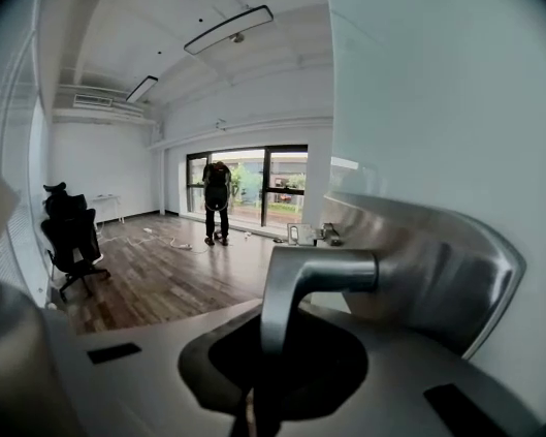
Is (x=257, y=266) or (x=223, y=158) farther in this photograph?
(x=223, y=158)

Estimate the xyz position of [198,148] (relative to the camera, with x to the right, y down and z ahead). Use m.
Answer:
(-1.936, -1.843, 3.681)

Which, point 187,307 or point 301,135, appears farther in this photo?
point 301,135

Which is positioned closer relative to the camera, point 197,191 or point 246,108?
point 246,108

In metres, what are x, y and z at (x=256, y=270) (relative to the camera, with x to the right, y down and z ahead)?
(-0.215, 0.669, 1.950)

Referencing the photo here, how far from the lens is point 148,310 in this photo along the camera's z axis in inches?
40.88

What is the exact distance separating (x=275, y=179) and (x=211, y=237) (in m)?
1.681

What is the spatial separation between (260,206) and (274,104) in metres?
2.027

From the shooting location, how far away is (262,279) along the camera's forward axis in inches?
68.84

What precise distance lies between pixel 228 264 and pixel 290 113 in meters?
2.474

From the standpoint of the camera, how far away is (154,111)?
135.67 inches

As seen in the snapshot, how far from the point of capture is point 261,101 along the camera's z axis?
2.483 metres

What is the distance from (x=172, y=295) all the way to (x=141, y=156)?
15.094 feet

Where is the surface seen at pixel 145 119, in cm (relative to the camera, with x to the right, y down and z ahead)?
(-355.4, -278.9, 321.6)

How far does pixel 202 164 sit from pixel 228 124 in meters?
1.735

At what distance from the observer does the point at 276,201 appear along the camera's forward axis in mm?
3269

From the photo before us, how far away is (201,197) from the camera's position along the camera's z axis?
162.45 inches

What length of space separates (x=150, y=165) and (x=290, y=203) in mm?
4430

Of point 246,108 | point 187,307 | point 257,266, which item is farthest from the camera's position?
point 246,108

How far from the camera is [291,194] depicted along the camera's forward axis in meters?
3.061

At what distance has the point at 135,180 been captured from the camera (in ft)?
12.035

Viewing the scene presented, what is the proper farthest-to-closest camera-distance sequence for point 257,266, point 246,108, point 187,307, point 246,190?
point 246,190
point 246,108
point 257,266
point 187,307

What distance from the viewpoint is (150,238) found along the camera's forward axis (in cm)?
253.4
